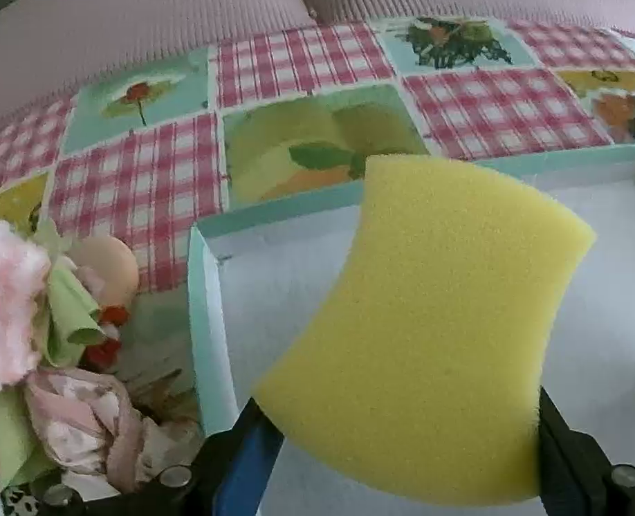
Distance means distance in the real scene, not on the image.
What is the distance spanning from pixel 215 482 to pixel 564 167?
0.663 ft

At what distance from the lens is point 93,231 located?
0.207 m

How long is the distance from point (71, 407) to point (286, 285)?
0.101 m

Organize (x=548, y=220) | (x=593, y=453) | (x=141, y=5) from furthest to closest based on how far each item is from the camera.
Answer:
(x=141, y=5) > (x=548, y=220) > (x=593, y=453)

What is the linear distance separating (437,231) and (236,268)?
0.110 meters

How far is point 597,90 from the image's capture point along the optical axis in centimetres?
23.1

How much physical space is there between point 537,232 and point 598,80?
0.809 ft

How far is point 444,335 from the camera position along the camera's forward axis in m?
0.080

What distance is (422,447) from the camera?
0.248 feet

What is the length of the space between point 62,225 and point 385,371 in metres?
0.212

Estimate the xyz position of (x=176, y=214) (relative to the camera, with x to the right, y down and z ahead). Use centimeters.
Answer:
(-7.2, -2.2, 20.8)

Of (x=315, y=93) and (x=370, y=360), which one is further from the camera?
(x=315, y=93)

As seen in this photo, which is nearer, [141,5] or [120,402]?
[120,402]

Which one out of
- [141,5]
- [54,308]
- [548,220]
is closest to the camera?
[548,220]

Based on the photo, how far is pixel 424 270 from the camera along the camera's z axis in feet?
0.284

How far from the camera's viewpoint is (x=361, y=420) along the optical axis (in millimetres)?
80

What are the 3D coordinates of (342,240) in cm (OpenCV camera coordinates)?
(1.0, -0.7, 18.0)

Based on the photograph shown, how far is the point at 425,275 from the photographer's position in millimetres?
86

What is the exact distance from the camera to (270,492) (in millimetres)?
134

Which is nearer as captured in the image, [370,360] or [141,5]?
[370,360]

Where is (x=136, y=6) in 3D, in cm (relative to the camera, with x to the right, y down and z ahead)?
(-21.1, -27.2, 37.7)

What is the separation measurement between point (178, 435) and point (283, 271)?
7.9 cm

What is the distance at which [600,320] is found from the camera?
0.149 metres
